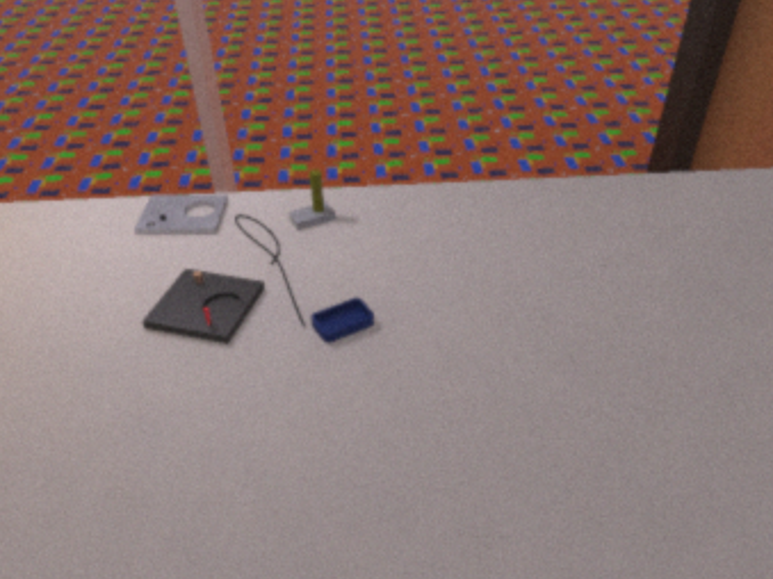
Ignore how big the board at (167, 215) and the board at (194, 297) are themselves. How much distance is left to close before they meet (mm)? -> approx. 99 millimetres
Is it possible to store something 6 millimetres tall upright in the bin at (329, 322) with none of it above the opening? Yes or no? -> yes
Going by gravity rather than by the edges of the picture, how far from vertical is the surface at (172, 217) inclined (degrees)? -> approx. 89 degrees
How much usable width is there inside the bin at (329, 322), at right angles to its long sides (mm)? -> approx. 37 millimetres
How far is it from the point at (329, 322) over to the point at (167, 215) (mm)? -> approx. 352 millimetres
